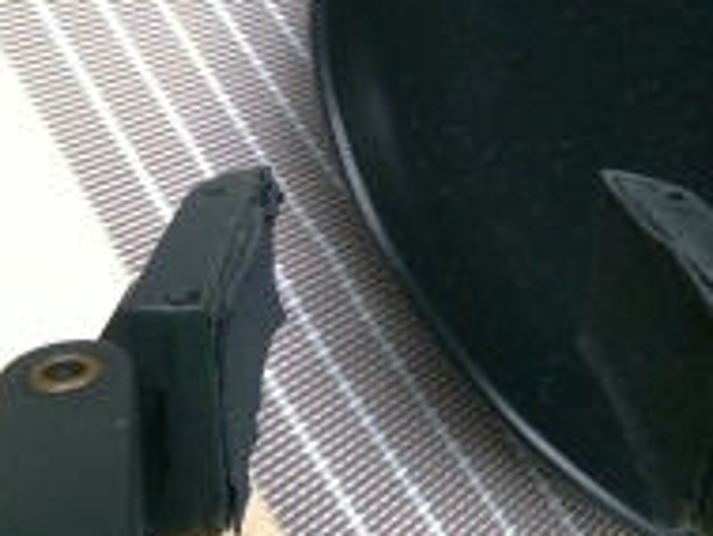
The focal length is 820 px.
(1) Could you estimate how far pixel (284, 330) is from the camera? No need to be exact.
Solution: It's roughly 0.16 metres from the lens.
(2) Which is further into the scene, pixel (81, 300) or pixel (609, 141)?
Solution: Pixel (609, 141) sits farther back.
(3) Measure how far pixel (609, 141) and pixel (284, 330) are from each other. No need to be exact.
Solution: My estimate is 0.11 metres.
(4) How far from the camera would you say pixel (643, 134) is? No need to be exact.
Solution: 0.22 metres from the camera.
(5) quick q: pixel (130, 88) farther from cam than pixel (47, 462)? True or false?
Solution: True.
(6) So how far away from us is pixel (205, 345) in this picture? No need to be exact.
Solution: Looks like 0.08 metres.
